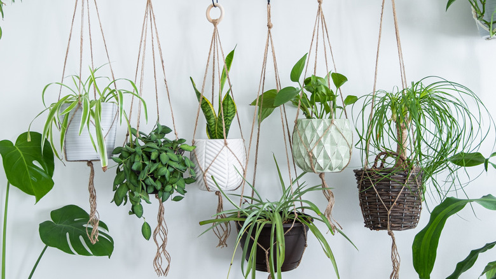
Q1. Work out how far the dark brown pot located at [290, 248] is from the jute rope located at [93, 207]. I need it in m. Number only.
A1. 0.5

Q2. At what distance from the camera does the dark brown pot located at [290, 248] appear (m)? Number only.
A2. 1.2

Q3. How far back from the lens is the woven wicker basket (m)? Number only.
A3. 1.2

